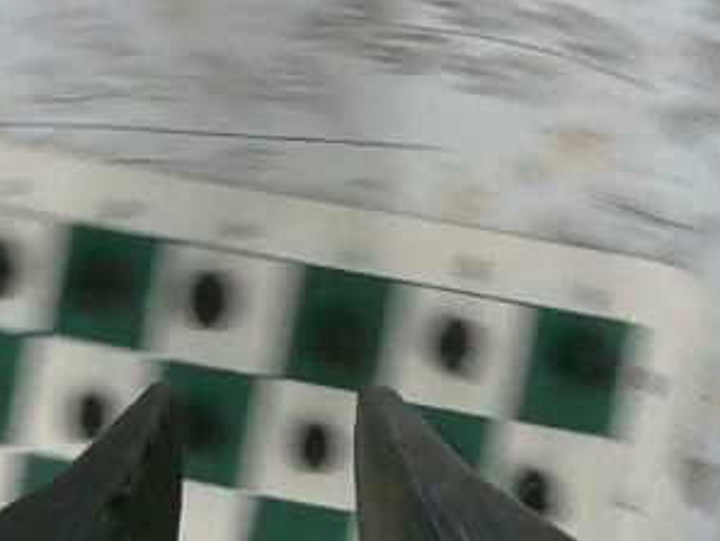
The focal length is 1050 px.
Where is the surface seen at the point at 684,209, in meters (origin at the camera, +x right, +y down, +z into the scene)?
(0.100, -0.019, 0.337)

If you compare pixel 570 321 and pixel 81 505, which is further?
pixel 570 321

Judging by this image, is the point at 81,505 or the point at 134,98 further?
the point at 134,98

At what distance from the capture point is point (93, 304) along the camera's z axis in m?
0.322

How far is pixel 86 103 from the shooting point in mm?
324

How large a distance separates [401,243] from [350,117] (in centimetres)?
4.2

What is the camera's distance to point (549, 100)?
33.4 centimetres

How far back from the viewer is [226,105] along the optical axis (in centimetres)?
32.7

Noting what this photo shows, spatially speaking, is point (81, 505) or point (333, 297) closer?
point (81, 505)

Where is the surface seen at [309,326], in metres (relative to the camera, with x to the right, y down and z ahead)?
(-0.017, 0.017, 0.327)

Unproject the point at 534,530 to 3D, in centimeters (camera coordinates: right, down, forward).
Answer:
(1.5, 2.3, 9.5)

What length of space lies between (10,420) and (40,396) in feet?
0.039

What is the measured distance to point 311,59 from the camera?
0.329 metres

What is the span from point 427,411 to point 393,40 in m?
0.116

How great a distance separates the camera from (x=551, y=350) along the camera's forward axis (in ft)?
1.090

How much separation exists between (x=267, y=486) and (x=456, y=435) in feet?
0.201

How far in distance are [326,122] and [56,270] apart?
96 millimetres

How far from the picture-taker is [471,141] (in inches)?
13.08

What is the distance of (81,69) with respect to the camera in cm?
32.4

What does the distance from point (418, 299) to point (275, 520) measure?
82mm

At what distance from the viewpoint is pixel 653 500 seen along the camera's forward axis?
335 mm
